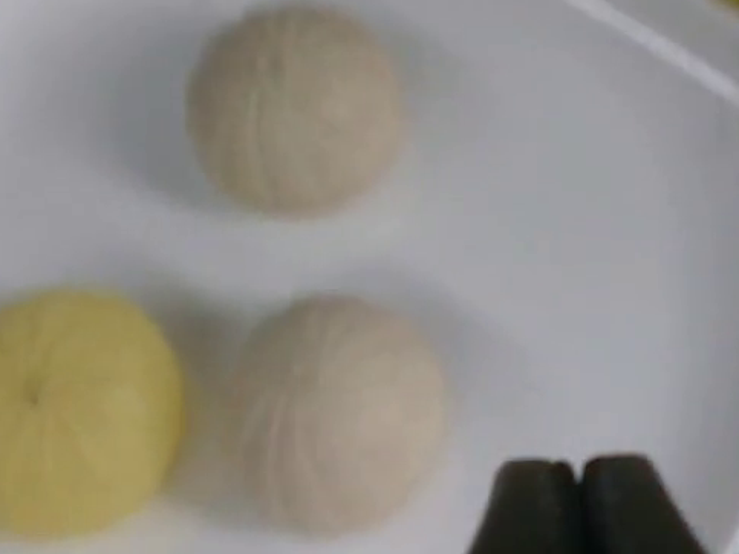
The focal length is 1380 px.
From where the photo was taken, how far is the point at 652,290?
33.1cm

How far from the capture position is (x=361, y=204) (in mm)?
355

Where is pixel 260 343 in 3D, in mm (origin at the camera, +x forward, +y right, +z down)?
(320, -24, 15)

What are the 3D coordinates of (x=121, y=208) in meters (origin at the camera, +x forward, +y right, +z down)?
(0.367, -0.064, -0.018)

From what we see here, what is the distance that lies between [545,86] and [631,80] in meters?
0.022

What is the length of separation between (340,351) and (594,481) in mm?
203

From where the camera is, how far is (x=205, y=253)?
35.8 centimetres

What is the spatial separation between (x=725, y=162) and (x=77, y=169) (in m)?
0.169

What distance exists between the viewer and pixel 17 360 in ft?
1.048

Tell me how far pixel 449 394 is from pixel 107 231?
10.0 centimetres

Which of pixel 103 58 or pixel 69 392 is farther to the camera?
pixel 103 58

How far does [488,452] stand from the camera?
1.067 feet

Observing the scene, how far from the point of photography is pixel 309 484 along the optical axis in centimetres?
30.3

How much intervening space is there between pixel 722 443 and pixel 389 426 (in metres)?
0.075

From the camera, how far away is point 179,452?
339mm

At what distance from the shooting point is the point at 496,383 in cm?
33.1

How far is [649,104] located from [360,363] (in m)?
0.102

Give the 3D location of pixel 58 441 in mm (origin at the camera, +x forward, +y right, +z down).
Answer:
(314, -67, 36)

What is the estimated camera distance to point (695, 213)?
0.335 meters
